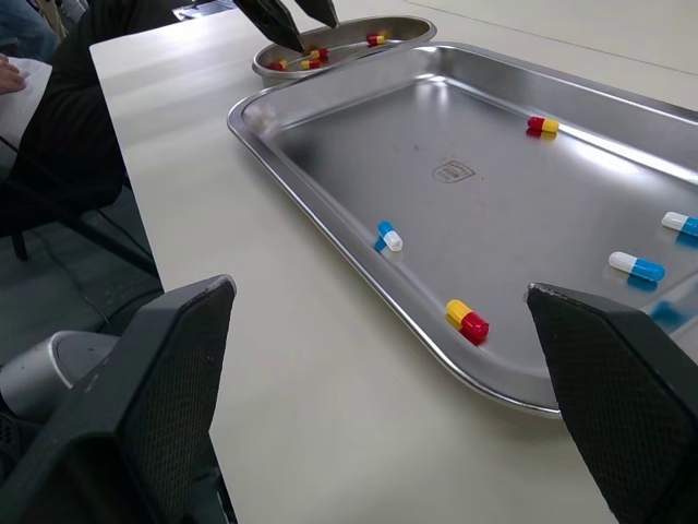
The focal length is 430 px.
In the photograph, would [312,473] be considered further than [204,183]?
No

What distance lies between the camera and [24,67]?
89.4 cm

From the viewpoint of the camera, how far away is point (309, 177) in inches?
10.59

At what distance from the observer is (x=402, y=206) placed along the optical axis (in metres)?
0.240

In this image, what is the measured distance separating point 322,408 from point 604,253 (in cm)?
14.8

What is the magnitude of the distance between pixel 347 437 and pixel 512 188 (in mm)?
168

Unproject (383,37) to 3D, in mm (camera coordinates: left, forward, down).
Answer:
(-34, 441, -238)

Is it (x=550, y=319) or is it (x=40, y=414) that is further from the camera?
(x=40, y=414)

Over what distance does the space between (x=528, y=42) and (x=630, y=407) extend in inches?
17.56

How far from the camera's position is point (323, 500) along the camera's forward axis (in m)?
0.135

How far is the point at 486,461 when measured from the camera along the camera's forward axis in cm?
13.7

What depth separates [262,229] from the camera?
243 millimetres

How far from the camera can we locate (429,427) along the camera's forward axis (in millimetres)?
148

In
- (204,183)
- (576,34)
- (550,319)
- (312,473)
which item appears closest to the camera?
(550,319)

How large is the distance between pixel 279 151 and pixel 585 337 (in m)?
0.256

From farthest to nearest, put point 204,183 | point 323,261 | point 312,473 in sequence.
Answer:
point 204,183, point 323,261, point 312,473

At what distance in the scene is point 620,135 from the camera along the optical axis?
0.263 m

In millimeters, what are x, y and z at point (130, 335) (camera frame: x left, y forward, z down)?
(35, 68, 11)

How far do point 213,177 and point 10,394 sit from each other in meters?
0.229

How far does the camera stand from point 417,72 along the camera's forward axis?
1.190ft

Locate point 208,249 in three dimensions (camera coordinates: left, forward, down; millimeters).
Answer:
(79, 236, -9)

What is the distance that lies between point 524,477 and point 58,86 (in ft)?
3.967
